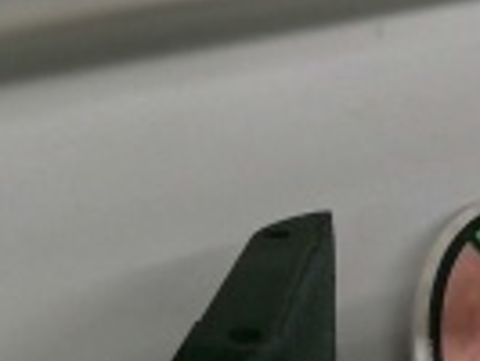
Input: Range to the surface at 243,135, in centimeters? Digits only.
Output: 14.0
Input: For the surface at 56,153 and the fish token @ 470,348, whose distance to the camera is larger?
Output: surface at 56,153
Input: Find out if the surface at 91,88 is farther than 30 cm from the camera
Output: No.
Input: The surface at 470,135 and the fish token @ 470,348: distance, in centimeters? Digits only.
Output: 4.3
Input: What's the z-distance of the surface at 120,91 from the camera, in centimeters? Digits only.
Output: 14.4
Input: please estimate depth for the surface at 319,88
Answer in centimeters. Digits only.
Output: 14.4
